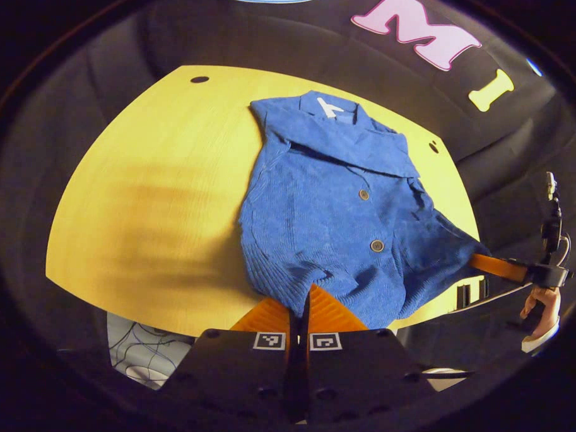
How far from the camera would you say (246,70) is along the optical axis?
1.566ft

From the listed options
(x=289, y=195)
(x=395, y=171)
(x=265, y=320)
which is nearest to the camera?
(x=265, y=320)

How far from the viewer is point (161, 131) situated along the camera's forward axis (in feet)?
1.05

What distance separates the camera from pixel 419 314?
0.29m

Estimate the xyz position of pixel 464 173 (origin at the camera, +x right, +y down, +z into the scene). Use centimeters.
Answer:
(92.0, -26.0, 73.9)

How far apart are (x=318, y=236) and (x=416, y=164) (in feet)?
1.41

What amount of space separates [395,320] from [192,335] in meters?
0.33

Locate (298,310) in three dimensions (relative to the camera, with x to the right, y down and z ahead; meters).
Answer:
(0.005, 0.063, 0.107)

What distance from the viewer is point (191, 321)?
21.4 centimetres

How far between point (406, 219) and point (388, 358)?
353 mm

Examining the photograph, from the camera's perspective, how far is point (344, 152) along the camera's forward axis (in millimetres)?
371

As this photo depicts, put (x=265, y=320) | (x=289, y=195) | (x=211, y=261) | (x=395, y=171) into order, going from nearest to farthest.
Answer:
(x=265, y=320)
(x=211, y=261)
(x=289, y=195)
(x=395, y=171)

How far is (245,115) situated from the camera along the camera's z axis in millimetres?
390

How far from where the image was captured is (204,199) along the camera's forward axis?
11.49 inches

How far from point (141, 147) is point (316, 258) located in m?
0.39

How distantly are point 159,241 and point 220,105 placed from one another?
0.36 metres

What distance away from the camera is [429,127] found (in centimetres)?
60.5

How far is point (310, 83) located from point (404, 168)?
16.90 inches

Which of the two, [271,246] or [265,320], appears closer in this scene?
[265,320]

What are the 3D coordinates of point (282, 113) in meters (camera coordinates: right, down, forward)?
(-0.013, -0.244, 0.376)

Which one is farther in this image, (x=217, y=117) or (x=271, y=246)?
(x=217, y=117)

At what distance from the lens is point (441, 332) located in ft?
2.41
